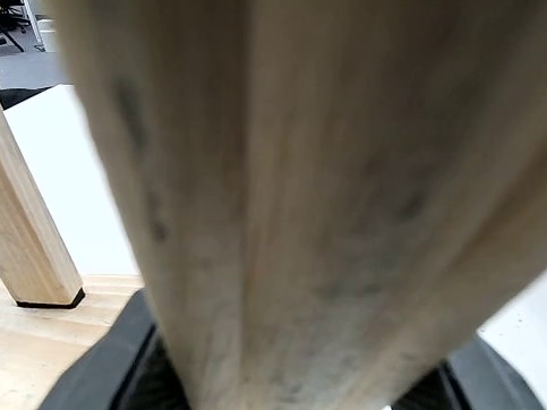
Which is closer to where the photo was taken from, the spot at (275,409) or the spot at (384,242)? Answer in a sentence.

The spot at (384,242) sits closer.

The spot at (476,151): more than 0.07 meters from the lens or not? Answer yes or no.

No.

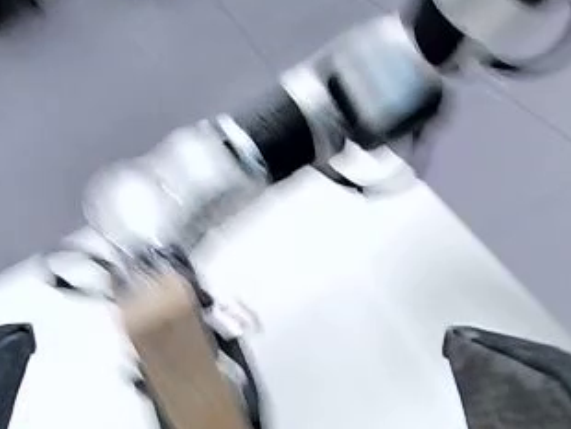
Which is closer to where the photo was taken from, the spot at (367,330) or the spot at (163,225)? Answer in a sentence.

The spot at (163,225) sits closer.

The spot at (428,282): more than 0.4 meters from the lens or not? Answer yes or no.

Yes.

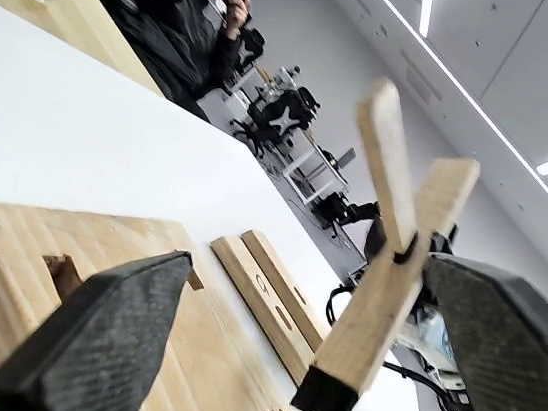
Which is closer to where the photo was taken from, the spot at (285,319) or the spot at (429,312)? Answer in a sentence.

The spot at (429,312) sits closer.

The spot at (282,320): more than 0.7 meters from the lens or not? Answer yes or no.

No.

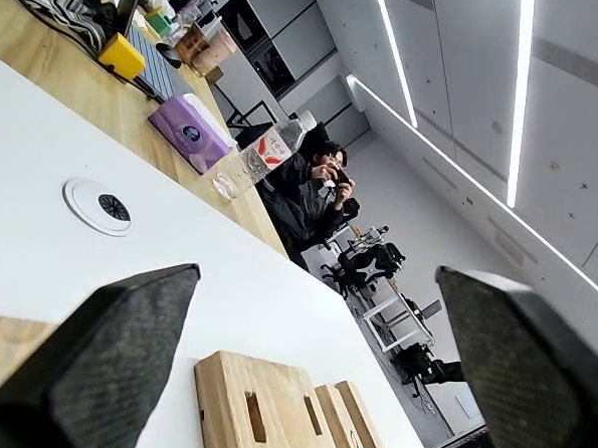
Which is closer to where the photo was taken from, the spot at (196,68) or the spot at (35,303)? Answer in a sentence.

The spot at (35,303) sits closer.

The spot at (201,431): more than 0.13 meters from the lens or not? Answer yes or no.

Yes.

